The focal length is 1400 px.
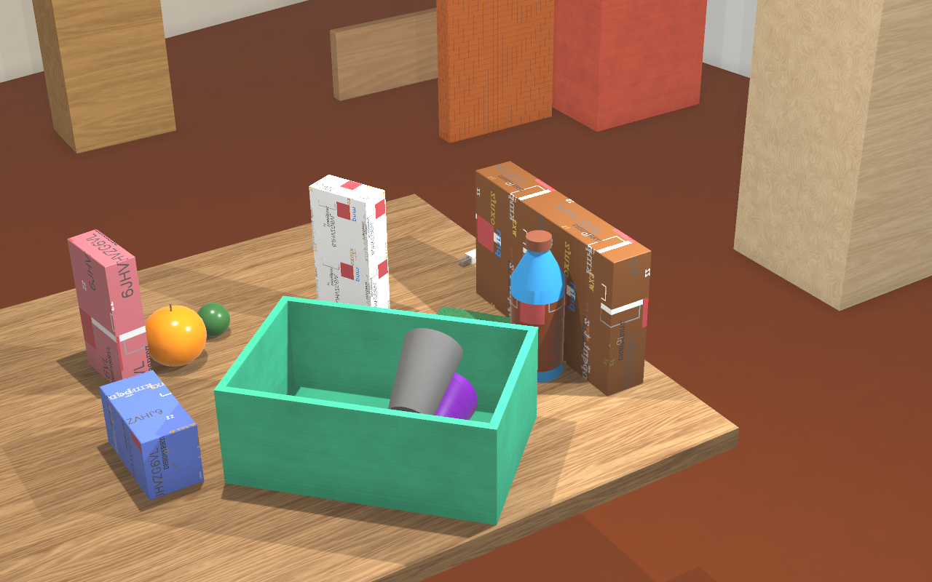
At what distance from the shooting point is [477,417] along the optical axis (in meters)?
1.60

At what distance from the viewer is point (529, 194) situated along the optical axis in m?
1.70

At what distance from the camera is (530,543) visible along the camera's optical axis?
250.0 cm

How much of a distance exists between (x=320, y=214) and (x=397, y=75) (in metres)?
2.74

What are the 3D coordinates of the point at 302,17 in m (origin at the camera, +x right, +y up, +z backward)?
(-0.587, 0.985, -5.023)

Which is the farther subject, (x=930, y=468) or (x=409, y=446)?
(x=930, y=468)

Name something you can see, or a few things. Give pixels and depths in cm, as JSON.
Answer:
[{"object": "box", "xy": [349, 242], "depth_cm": 171.1}, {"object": "ball", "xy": [215, 319], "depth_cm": 173.6}]

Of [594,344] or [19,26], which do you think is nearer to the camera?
[594,344]

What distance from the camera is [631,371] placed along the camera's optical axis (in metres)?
1.64

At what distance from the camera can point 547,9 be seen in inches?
158.10

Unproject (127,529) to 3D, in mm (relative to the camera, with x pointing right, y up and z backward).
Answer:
(-348, -245, -1436)

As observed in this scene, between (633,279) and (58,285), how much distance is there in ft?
6.92

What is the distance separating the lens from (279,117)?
4218 millimetres

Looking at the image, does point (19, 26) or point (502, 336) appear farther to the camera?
point (19, 26)

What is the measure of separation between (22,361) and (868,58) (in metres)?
1.91

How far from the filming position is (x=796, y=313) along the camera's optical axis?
3185 millimetres

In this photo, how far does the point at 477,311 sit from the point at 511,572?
2.561ft

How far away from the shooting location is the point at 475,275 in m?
1.89
